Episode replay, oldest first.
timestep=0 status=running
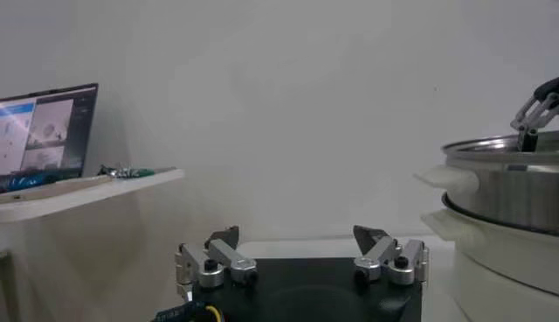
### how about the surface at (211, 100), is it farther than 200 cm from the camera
Nope.

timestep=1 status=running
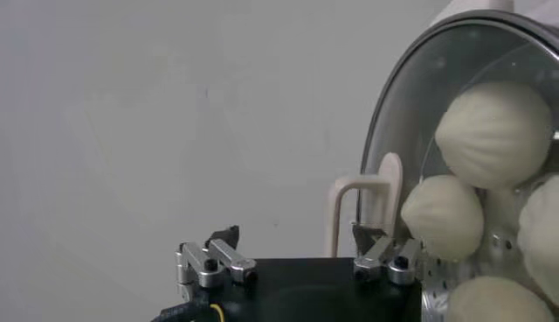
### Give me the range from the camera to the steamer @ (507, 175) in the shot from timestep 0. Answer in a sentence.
The steamer @ (507, 175) in the shot from timestep 0 sits about 27.3 cm away.

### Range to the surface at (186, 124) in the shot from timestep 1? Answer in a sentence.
I'd say 50.4 cm.

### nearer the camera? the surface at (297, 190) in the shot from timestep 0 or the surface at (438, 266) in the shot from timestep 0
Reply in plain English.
The surface at (438, 266) in the shot from timestep 0, it seems.

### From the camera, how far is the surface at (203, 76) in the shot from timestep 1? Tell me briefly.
Somewhere near 50.0 cm.

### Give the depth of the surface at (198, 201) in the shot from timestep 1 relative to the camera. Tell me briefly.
About 50.8 cm from the camera.

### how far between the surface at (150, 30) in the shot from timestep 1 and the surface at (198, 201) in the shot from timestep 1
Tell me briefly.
Roughly 31.1 cm.

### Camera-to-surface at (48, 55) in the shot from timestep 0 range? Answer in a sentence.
The depth is 81.1 cm.

